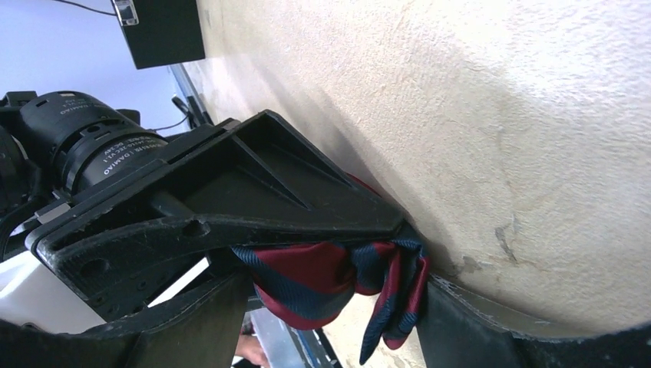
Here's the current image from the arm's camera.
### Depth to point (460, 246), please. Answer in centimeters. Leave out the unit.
12.1

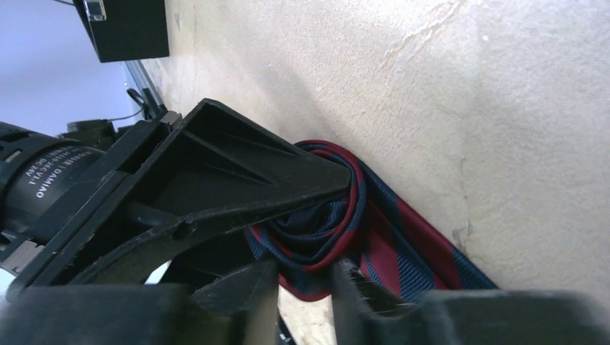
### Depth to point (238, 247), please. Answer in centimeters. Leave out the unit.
16.7

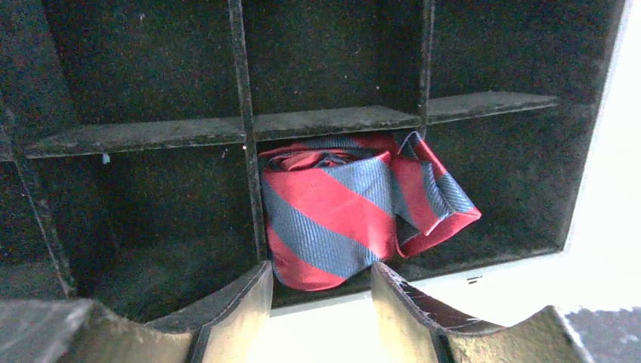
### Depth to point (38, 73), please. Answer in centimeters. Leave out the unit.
13.8

